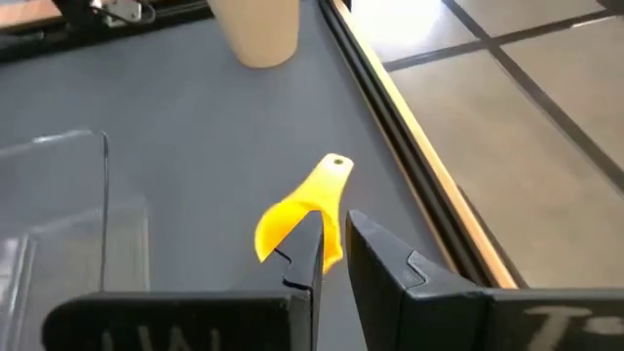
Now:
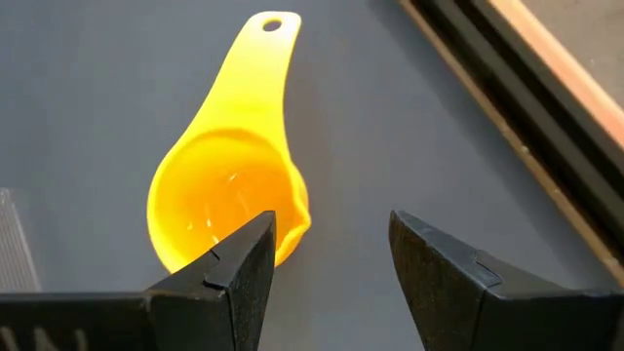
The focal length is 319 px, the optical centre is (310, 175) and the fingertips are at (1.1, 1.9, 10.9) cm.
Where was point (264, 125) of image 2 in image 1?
[326, 204]
